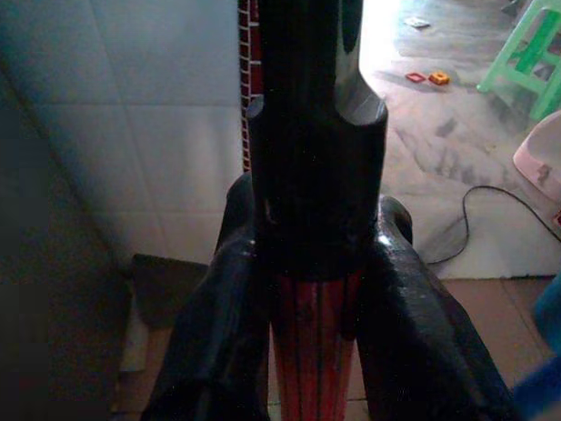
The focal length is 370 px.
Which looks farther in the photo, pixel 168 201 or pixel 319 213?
pixel 168 201

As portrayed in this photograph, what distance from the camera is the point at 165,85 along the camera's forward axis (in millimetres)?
545

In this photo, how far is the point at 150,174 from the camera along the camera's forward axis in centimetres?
67.6

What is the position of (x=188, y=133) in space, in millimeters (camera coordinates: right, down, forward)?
(-150, -126, 608)

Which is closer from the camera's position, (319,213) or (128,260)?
(319,213)

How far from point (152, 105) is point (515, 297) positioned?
3.168 feet

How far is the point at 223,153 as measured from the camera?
63.9 cm

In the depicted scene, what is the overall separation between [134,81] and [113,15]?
3.58 inches

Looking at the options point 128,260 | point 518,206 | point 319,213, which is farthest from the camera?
point 518,206

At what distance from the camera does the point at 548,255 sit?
104.1 centimetres

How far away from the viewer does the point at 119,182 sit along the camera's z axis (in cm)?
69.1

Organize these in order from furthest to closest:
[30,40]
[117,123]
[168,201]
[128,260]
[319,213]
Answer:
[128,260], [168,201], [117,123], [30,40], [319,213]

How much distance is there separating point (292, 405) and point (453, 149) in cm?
142.6

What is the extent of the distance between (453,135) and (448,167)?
0.209 metres

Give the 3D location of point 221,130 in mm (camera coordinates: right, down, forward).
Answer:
(-96, -130, 604)

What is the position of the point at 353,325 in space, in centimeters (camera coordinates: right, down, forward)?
(1.6, 2.6, 8.3)

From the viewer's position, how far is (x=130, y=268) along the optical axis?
868 mm

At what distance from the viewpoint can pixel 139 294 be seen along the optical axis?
83.9 cm

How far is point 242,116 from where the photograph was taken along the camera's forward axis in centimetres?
58.4

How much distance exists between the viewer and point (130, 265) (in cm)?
86.9

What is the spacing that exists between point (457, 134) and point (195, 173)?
1.146m

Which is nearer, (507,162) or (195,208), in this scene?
(195,208)

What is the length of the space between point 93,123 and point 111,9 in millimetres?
190
